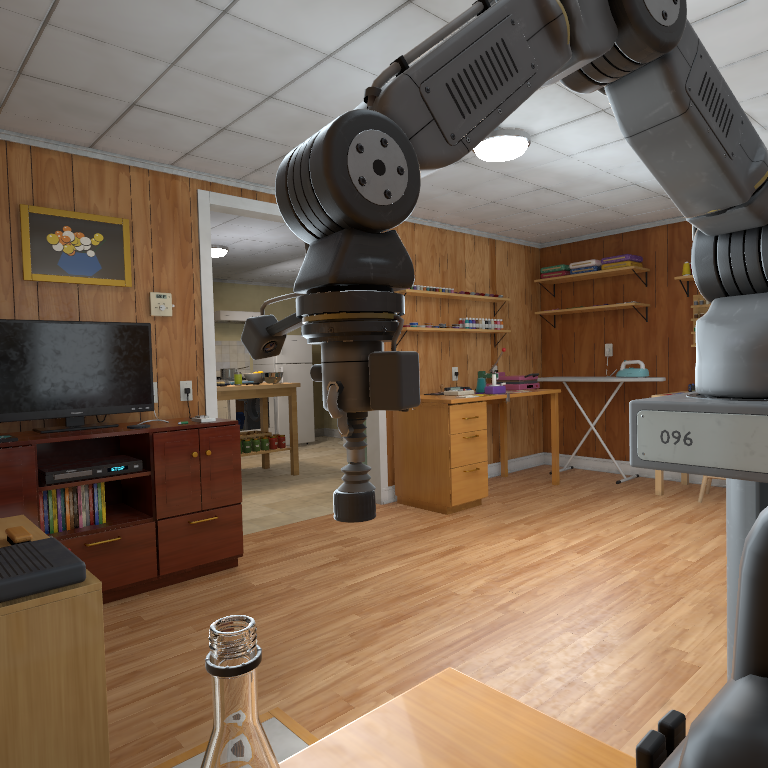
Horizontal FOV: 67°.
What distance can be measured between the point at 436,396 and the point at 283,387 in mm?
1746

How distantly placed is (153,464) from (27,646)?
4.889 ft

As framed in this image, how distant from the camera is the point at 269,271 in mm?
6884

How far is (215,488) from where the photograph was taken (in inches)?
114.17

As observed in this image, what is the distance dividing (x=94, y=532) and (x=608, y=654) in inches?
85.00

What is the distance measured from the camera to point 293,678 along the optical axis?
194.8cm

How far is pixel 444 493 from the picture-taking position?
3.958m

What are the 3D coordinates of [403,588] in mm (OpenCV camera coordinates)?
(91, 958, 2697)

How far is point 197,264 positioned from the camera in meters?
3.336

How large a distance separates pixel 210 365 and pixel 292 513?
1.321 metres

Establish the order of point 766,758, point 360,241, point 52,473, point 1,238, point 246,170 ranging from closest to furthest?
point 766,758
point 360,241
point 52,473
point 1,238
point 246,170

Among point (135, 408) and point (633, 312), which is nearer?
point (135, 408)

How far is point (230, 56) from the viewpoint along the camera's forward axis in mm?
2096

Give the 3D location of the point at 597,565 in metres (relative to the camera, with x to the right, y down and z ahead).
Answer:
(1.086, 0.923, 2.927)

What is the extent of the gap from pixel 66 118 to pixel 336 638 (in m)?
2.519

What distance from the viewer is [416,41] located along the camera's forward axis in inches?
79.83

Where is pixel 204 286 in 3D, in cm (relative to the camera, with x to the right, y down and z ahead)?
(-104.5, -56.7, 334.9)

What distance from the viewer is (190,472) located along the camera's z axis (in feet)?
9.224

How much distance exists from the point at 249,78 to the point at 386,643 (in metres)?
2.247

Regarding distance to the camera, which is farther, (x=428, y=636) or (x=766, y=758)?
(x=428, y=636)

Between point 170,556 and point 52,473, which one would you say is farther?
point 170,556

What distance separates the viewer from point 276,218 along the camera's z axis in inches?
147.65

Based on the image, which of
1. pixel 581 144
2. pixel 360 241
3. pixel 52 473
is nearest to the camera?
pixel 360 241
